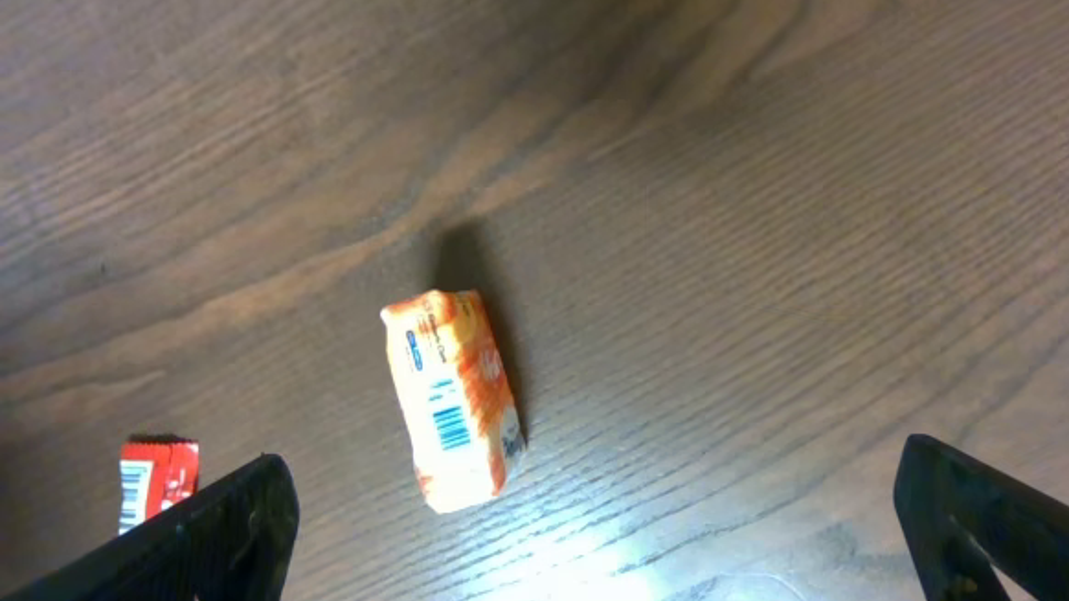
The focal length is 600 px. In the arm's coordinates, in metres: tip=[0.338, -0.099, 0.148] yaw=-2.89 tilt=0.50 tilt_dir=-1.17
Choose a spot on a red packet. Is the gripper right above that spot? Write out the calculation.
Red packet: at (157, 464)
Where the gripper would land: (614, 386)
Gap right in the image ~ -0.207 m
Gap up in the image ~ -0.040 m
Image right, in the arm's axes = (cos(yaw), sin(yaw)) = (cos(-2.89), sin(-2.89)) = (-0.969, -0.249)
Image up, in the arm's axes = (-sin(yaw), cos(yaw)) = (0.249, -0.969)
Move = gap right * image right + gap up * image up = -0.207 * (-0.969, -0.249) + (-0.040) * (0.249, -0.969) = (0.191, 0.090) m
New position = tip + move = (0.338, -0.099) + (0.191, 0.090) = (0.529, -0.009) m
Length of the move = sqrt(0.191**2 + 0.090**2) = 0.211 m
Lined up (within 0.02 m)? 0.211 >= 0.02, so no
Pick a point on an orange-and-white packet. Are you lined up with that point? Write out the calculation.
Orange-and-white packet: at (454, 396)
Where the gripper would land: (614, 386)
Gap right in the image ~ -0.053 m
Gap up in the image ~ 0.001 m
Image right, in the arm's axes = (cos(yaw), sin(yaw)) = (cos(-2.89), sin(-2.89)) = (-0.969, -0.249)
Image up, in the arm's axes = (-sin(yaw), cos(yaw)) = (0.249, -0.969)
Move = gap right * image right + gap up * image up = -0.053 * (-0.969, -0.249) + 0.001 * (0.249, -0.969) = (0.052, 0.012) m
New position = tip + move = (0.338, -0.099) + (0.052, 0.012) = (0.390, -0.087) m
Length of the move = sqrt(0.052**2 + 0.012**2) = 0.053 m
Lined up (within 0.02 m)? 0.053 >= 0.02, so no
